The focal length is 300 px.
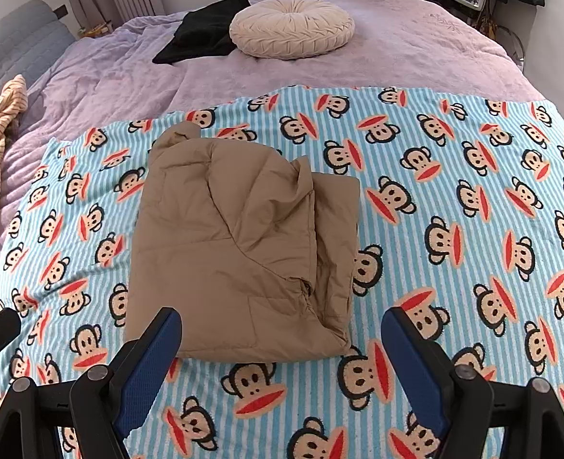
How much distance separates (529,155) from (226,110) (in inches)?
26.15

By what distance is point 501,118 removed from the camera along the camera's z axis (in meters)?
0.52

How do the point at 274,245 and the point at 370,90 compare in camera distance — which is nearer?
the point at 274,245

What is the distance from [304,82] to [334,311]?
0.55 m

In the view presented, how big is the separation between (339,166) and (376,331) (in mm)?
282

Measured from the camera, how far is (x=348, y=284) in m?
0.32

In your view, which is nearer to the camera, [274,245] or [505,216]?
[274,245]

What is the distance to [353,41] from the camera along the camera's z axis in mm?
742

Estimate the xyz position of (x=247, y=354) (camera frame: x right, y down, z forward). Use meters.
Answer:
(-0.034, 0.123, 0.274)

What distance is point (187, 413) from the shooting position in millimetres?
317

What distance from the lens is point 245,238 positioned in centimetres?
32.9

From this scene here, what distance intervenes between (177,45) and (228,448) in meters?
1.10

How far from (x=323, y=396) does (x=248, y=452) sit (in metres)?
0.12

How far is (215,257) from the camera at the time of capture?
323mm

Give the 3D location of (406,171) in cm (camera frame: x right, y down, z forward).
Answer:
(21.8, -10.2, 48.2)

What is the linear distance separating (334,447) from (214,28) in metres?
1.10

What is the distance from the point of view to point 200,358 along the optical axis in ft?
0.96

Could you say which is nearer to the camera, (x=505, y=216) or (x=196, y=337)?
(x=196, y=337)

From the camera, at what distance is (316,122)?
22.09 inches

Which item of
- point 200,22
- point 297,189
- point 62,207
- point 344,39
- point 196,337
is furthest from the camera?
point 200,22

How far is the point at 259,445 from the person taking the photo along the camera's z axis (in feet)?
0.93

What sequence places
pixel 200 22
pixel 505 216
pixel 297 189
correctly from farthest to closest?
pixel 200 22
pixel 505 216
pixel 297 189

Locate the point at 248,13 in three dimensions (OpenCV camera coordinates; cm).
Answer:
(-9.7, -64.5, 71.6)
